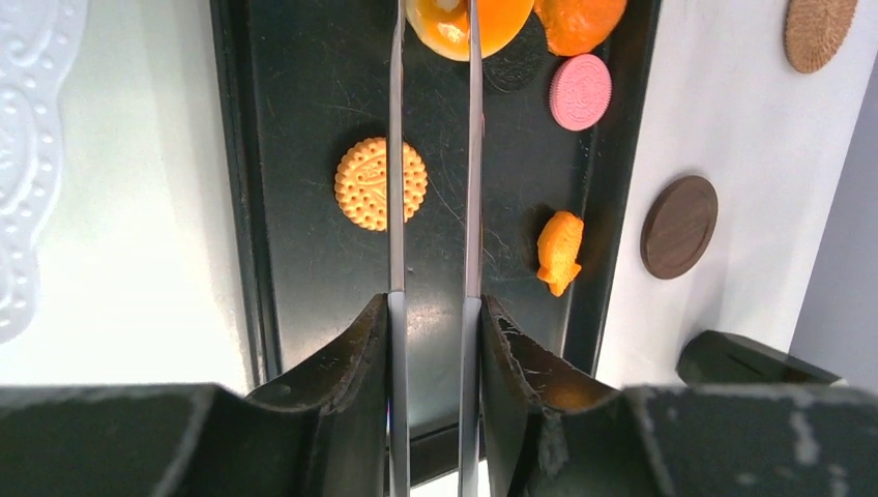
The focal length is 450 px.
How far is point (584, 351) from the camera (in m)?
0.342
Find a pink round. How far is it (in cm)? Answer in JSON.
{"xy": [580, 90], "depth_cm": 27.0}
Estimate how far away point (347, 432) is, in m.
0.061
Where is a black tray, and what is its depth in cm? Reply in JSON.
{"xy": [302, 51], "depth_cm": 20.0}
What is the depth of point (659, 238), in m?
0.358
